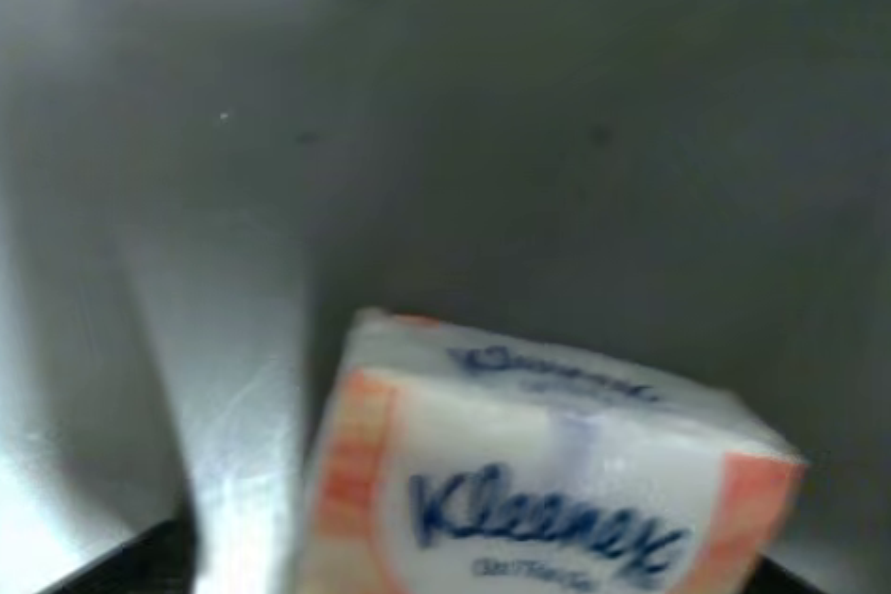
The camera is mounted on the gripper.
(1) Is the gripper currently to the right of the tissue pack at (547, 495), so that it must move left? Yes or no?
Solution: No.
